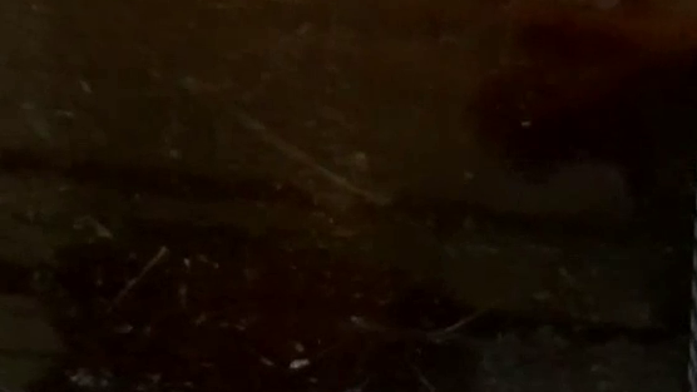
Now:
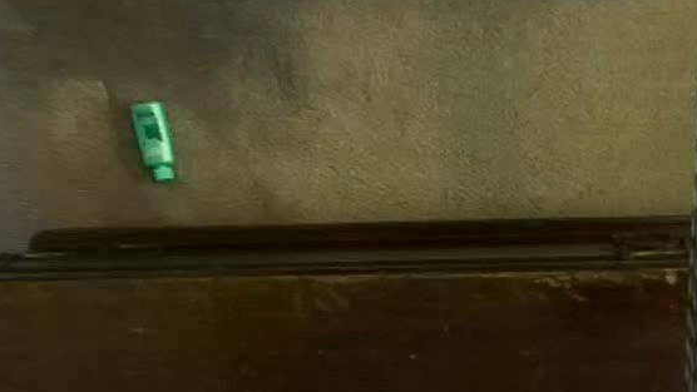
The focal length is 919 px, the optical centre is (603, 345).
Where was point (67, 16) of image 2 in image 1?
out of view
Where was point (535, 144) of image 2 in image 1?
out of view
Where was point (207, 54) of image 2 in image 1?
out of view
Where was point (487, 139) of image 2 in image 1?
out of view
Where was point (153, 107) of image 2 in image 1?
out of view
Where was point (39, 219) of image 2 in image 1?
out of view
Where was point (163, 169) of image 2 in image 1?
out of view
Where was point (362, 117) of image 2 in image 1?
out of view
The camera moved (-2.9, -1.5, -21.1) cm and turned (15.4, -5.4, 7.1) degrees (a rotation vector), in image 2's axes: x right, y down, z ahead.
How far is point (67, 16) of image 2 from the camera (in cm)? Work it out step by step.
Same point in image 1: out of view, so can't triangulate
Depth: about 119.7 cm
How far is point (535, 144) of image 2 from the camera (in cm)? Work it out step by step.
Same point in image 1: out of view, so can't triangulate
Depth: about 124.0 cm
